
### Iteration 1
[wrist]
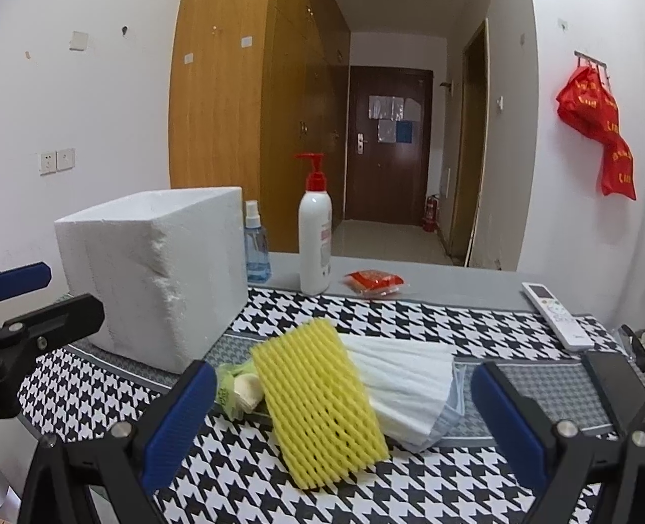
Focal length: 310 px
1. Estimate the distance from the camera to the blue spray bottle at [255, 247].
47.5 centimetres
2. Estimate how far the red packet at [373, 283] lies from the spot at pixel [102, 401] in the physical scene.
37.6 centimetres
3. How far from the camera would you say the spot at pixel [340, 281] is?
48.9 centimetres

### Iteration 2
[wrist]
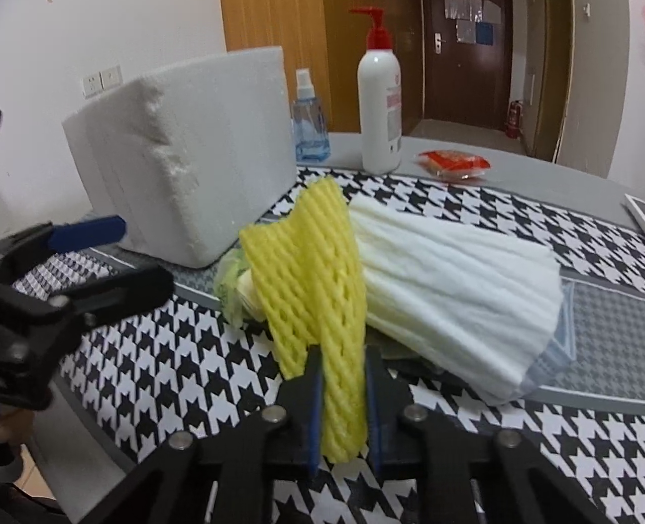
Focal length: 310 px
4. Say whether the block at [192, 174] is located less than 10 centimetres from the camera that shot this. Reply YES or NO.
NO
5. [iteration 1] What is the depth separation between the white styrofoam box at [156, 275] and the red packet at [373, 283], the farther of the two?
19.8 centimetres
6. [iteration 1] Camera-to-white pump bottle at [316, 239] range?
41.4 centimetres
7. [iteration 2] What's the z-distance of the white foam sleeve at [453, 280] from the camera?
12.4 centimetres
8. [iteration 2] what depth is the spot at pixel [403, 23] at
204.9 centimetres
